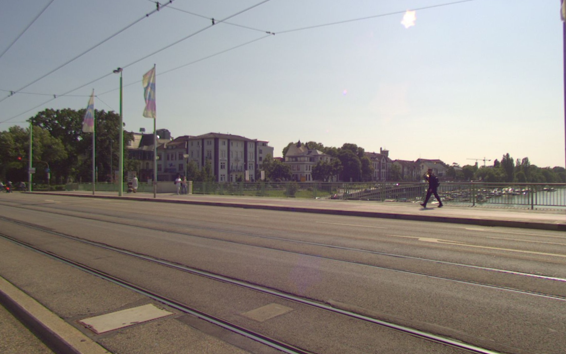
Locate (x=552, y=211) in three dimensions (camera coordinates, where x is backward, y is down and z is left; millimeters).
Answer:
(-15335, 1348, -10776)

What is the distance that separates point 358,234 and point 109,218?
955 cm

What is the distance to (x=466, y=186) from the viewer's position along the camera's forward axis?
732 inches

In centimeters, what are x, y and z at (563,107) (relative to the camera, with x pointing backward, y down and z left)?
(-1182, -209, -869)

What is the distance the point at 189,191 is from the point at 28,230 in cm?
2391

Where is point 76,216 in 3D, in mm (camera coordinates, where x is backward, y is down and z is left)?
(-16390, 1533, 8267)

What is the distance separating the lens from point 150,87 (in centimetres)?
3023

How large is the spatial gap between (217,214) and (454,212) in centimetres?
1039

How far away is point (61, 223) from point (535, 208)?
18423 mm

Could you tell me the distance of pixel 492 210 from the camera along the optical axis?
1660 centimetres

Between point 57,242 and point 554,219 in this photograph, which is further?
point 554,219

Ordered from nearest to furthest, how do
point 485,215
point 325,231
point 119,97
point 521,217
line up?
point 325,231
point 521,217
point 485,215
point 119,97

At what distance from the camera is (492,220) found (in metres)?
13.1

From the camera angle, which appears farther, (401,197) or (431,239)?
(401,197)

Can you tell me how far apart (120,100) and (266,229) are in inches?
1081

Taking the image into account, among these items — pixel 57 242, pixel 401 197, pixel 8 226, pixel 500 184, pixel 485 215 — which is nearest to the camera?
pixel 57 242

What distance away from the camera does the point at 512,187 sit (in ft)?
56.5

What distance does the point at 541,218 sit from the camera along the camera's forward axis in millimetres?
13234

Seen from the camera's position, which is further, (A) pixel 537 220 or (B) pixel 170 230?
(A) pixel 537 220

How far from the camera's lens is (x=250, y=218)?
53.0 ft

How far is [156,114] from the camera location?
3064cm

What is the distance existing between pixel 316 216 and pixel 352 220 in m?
2.54

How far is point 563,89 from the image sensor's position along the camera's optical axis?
1182 centimetres
